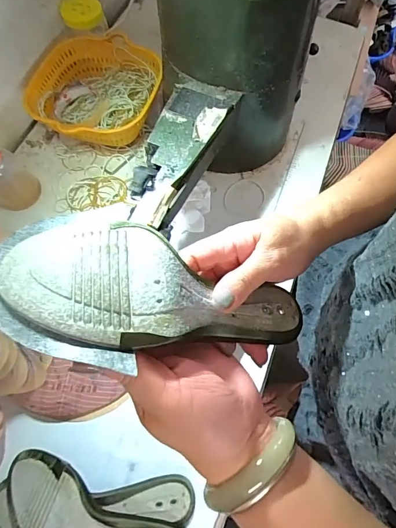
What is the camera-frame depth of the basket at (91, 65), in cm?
64.4
